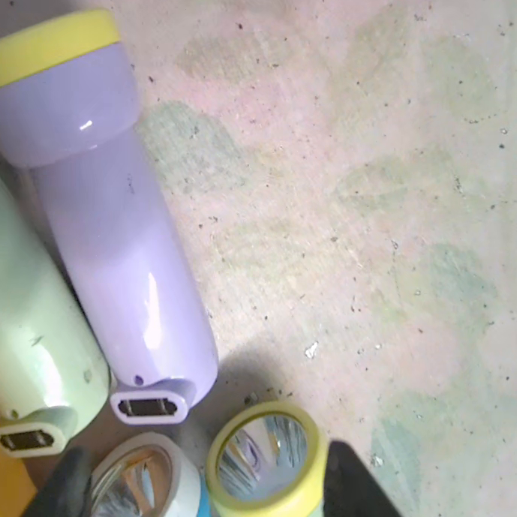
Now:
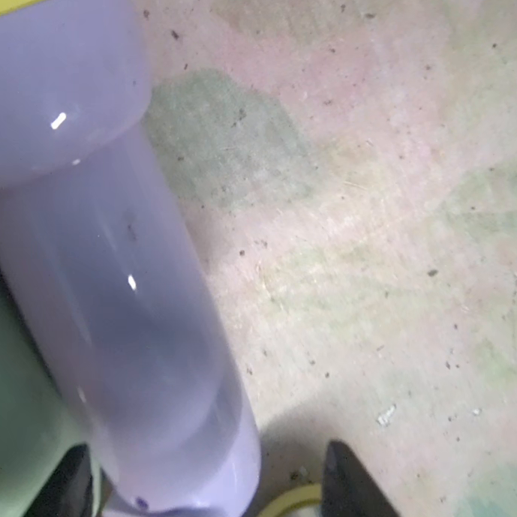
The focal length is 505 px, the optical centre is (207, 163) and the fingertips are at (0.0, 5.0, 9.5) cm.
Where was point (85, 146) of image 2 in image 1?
[100, 138]
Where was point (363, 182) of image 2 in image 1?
[280, 175]
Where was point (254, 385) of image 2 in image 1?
[214, 326]
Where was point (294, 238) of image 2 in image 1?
[236, 214]
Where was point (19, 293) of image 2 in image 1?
[58, 231]
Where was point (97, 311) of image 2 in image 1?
[111, 237]
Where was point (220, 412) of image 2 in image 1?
[190, 310]
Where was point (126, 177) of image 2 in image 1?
[125, 156]
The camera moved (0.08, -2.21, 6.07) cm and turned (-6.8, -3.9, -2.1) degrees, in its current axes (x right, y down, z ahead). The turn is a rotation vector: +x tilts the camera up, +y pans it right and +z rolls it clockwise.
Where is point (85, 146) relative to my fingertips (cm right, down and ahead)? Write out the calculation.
Match in image 1: (100, 138)
Lens distortion: small
Corrected for the turn = (100, 138) rotated by (6.8, 3.9, 2.1) degrees = (136, 75)
Disparity in y = 75 − 146 = -71 px
Pixels from centre = 75 − 163 = -88 px
Depth = (focal length × move down − pixels from centre × move ahead) / disparity = (505 × (-2.21) − (-88) × 6.07) / (-71) = (-1116.05 − (-534.16)) / (-71) = -581.89 / (-71) = 8.2 cm
Right of the camera = (x − centre x) × depth / focal length = (85 − 207) × 8.2 / 505 = -2.0 cm
Down from the camera = (y − centre y) × depth / focal length = (146 − 163) × 8.2 / 505 = -0.3 cm
Offset = (right, down, depth) − fingertips = (-2.0, -0.3, 8.2) − (0.0, 5.0, 9.5) = (-2.0, -5.3, -1.3) cm
Would the fingertips close on that exact spot? no
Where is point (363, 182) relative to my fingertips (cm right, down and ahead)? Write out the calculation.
Match in image 1: (280, 175)
Lens distortion: small
Corrected for the turn = (280, 175) rotated by (6.8, 3.9, 2.1) degrees = (316, 118)
Disparity in y = 118 − 182 = -64 px
Pixels from centre = 118 − 163 = -45 px
Depth = (focal length × move down − pixels from centre × move ahead) / disparity = (505 × (-2.21) − (-45) × 6.07) / (-64) = (-1116.05 − (-273.15)) / (-64) = -842.9 / (-64) = 13.2 cm
Right of the camera = (x − centre x) × depth / focal length = (363 − 207) × 13.2 / 505 = 4.1 cm
Down from the camera = (y − centre y) × depth / focal length = (182 − 163) × 13.2 / 505 = 0.5 cm
Offset = (right, down, depth) − fingertips = (4.1, 0.5, 13.2) − (0.0, 5.0, 9.5) = (4.1, -4.5, 3.7) cm
Would the fingertips close on that exact spot? no
